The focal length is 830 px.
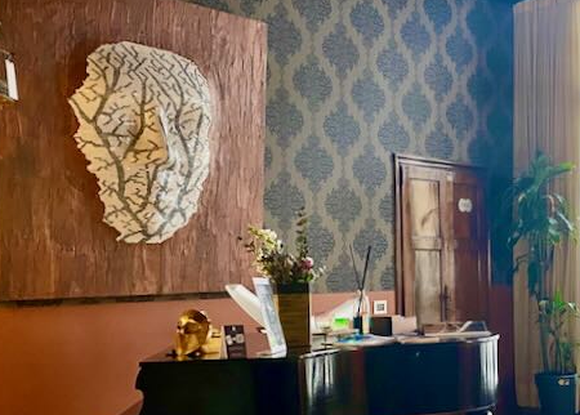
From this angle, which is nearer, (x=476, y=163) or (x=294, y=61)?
(x=294, y=61)

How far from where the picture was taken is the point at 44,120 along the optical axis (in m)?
4.21

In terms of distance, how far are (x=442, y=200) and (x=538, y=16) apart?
1.80 m

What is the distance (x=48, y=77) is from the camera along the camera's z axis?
4.24m

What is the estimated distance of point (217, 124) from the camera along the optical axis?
4890mm

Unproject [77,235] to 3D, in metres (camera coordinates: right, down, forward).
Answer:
(-1.05, 0.14, 4.27)

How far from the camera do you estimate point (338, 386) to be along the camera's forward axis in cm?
292

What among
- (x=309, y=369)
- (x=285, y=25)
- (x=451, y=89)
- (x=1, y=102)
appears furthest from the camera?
(x=451, y=89)

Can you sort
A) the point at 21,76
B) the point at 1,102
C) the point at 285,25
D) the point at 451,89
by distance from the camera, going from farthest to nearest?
the point at 451,89
the point at 285,25
the point at 21,76
the point at 1,102

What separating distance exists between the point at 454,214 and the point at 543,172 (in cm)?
77

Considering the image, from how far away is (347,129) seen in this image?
573 cm

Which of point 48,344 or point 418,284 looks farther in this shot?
point 418,284

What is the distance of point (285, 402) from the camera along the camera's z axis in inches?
104

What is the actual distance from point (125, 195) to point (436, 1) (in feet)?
10.9

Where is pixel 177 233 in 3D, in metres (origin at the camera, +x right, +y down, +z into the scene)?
(-0.62, 0.15, 4.66)

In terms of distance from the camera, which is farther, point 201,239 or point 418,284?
point 418,284

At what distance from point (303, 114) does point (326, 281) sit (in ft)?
3.65

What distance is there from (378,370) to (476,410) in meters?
0.63

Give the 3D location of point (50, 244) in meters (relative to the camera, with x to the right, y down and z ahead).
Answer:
(-1.16, 0.18, 4.17)

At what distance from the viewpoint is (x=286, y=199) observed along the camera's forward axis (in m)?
5.28

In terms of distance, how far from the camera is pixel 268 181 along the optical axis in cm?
520

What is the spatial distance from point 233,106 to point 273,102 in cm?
38

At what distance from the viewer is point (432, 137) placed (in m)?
6.38
